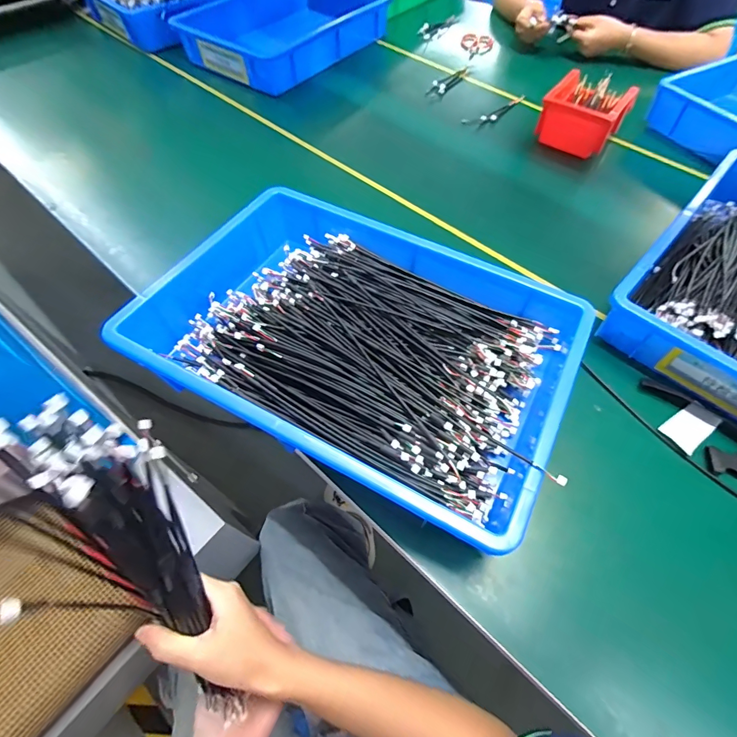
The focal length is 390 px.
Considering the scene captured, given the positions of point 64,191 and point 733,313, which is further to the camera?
point 64,191

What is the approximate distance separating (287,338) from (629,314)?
380 mm

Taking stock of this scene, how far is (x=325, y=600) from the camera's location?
52.1 cm

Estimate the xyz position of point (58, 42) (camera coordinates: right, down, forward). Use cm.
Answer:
(-76.0, -80.1, 103.4)

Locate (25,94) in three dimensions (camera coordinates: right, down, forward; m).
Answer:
(-0.815, -0.654, 1.006)

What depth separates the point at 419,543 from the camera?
0.367 metres

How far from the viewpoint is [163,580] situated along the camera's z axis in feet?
0.923

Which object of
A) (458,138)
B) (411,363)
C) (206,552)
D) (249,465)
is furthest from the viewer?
(249,465)

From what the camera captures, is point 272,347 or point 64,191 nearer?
point 272,347

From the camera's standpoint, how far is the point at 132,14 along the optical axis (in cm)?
87.8

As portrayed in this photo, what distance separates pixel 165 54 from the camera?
91.4 centimetres

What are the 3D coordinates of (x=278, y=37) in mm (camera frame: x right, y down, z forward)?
(-228, -853, 1049)

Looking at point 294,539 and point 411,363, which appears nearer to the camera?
point 411,363

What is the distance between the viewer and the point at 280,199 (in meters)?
0.547

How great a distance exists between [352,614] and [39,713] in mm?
352

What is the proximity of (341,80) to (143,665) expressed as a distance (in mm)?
1113

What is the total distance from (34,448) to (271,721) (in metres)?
0.299

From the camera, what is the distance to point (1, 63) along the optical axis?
3.270ft

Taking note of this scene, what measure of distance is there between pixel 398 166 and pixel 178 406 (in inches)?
39.54

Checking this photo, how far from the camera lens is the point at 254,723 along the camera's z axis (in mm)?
341

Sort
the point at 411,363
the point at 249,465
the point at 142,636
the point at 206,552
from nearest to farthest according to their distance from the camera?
the point at 142,636, the point at 411,363, the point at 206,552, the point at 249,465

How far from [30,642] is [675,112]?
4.098 ft

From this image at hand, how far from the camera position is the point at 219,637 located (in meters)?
0.317
